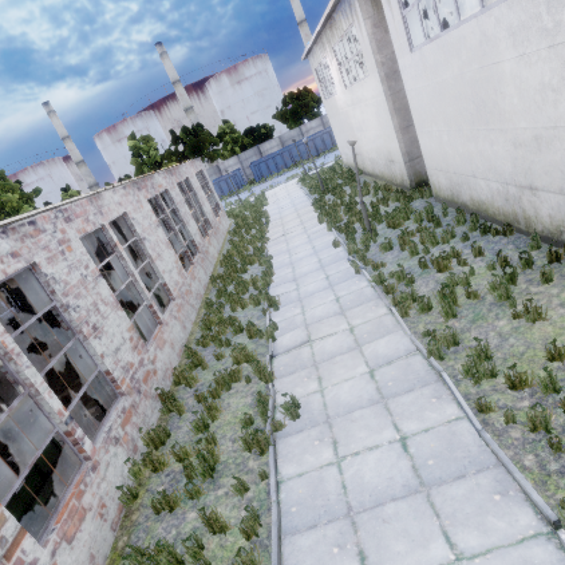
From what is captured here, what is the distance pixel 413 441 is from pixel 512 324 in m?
3.14

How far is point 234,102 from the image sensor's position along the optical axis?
8352 centimetres

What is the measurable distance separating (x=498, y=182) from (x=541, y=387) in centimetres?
666

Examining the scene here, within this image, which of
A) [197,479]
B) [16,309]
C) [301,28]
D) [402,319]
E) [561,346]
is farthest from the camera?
[301,28]

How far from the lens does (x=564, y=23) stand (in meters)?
7.20

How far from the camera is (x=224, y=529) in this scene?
5.81 metres

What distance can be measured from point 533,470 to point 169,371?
8856 mm

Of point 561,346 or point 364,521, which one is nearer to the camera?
point 364,521

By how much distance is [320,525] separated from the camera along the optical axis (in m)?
5.34

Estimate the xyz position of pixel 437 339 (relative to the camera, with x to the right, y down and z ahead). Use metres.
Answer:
(2.86, 1.09, 7.88)

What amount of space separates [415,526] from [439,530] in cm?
28

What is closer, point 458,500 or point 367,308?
point 458,500

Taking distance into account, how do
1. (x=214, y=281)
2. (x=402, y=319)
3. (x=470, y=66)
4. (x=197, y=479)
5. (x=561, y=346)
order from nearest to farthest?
(x=561, y=346) < (x=197, y=479) < (x=402, y=319) < (x=470, y=66) < (x=214, y=281)

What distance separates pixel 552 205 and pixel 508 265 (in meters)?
1.72

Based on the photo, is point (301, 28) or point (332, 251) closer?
point (332, 251)

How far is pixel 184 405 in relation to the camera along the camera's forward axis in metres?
9.82

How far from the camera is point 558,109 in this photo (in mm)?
7991

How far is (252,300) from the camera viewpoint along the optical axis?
1385cm

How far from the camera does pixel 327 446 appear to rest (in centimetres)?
665

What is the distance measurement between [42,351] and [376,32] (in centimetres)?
1968

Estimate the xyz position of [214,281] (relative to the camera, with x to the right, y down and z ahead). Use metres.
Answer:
(-2.83, 0.05, 17.97)

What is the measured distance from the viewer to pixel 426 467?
5.53 meters

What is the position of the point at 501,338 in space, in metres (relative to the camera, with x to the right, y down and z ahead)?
(3.82, 1.00, 7.44)
